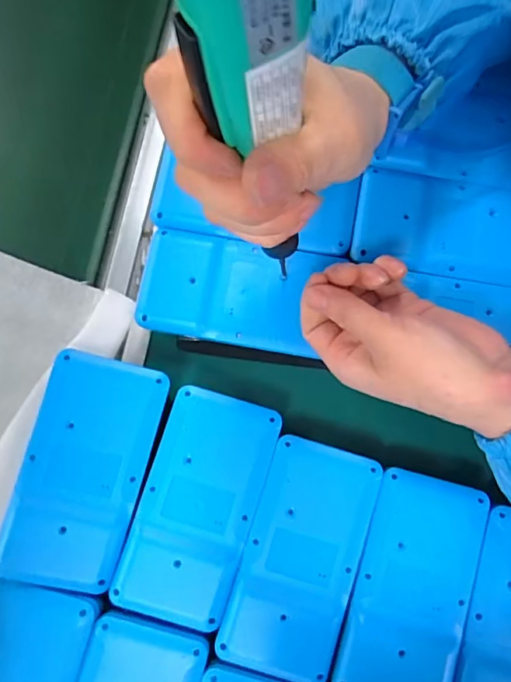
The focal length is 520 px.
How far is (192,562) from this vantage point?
1.036ft

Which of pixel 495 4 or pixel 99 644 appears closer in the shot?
pixel 495 4

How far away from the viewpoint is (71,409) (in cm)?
32.7

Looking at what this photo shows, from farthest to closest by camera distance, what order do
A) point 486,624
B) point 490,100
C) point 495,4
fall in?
point 490,100
point 486,624
point 495,4

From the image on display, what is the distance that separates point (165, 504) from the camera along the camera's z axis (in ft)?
1.061

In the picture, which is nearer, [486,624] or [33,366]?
[486,624]

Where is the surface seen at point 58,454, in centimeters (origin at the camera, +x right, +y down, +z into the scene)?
(-11.6, 6.8, 32.3)

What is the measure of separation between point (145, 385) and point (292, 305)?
107 mm

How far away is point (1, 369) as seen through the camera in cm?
37.1

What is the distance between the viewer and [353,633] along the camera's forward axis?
0.303 m

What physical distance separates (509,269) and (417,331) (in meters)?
0.124

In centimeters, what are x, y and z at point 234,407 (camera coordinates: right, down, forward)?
(-1.2, 4.3, 33.3)

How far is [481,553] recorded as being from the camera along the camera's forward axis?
30.5cm

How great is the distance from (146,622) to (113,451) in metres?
0.104

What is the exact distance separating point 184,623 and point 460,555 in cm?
17.3

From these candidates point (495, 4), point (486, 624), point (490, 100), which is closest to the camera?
point (495, 4)

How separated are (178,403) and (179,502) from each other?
0.200 feet

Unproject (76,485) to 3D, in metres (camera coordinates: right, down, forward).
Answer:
(-0.106, 0.087, 0.322)

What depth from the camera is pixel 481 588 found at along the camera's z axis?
0.302m

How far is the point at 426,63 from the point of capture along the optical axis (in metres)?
0.248

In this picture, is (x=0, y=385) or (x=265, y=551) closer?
(x=265, y=551)

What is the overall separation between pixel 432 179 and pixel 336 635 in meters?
0.300

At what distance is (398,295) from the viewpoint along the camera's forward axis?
0.305 meters
